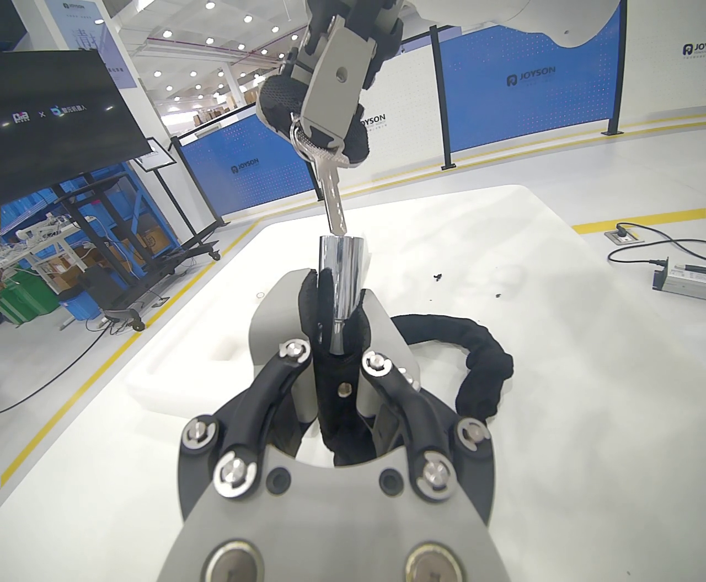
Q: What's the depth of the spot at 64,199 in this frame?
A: 162.5cm
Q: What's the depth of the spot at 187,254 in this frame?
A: 246.7cm
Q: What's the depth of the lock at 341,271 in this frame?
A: 10.8cm
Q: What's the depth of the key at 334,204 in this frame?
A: 12.0cm
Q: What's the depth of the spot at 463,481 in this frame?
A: 6.1cm
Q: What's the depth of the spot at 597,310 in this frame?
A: 23.1cm
